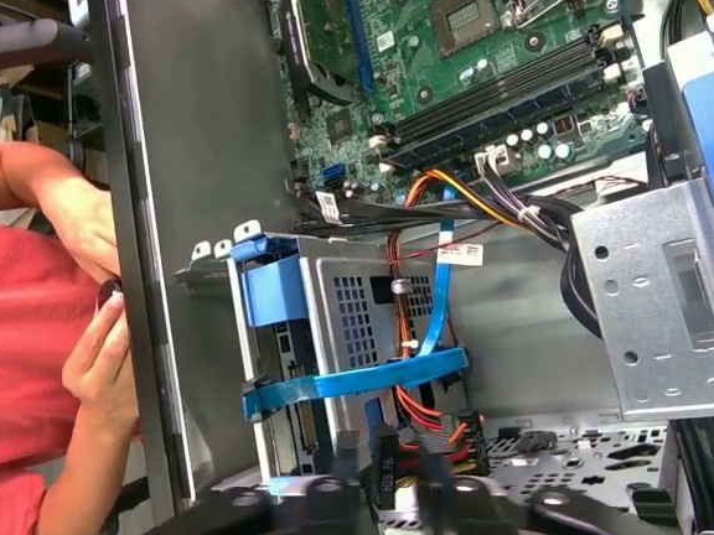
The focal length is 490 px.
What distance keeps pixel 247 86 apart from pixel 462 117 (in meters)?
0.167

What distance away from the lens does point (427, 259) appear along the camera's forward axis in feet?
1.038

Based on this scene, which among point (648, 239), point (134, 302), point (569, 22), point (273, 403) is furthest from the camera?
point (569, 22)

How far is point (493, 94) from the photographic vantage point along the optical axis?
0.300 m

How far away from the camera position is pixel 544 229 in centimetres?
23.1

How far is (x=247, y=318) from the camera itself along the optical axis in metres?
0.234

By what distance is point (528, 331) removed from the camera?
311mm

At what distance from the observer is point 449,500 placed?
10.4cm

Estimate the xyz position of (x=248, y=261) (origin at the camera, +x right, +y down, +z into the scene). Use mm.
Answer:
(-51, -3, 234)

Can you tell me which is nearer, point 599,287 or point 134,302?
point 599,287

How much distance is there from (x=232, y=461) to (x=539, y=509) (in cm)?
21.2

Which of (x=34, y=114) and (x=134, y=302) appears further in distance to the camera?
(x=34, y=114)

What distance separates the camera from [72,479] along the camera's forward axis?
576 mm

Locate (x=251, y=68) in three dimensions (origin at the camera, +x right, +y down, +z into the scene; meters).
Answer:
(-0.082, -0.155, 0.380)

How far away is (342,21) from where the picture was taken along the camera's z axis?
34.4cm

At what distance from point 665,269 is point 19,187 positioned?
777 millimetres

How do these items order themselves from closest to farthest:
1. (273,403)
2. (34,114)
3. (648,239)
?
(648,239) < (273,403) < (34,114)

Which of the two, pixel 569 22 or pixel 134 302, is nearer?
pixel 134 302

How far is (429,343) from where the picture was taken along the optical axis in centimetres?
27.4

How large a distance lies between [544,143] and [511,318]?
11.1 cm

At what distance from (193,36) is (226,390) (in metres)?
0.234

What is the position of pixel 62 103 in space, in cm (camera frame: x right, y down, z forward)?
(-126.0, -70.4, 208.2)

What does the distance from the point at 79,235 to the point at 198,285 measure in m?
0.302
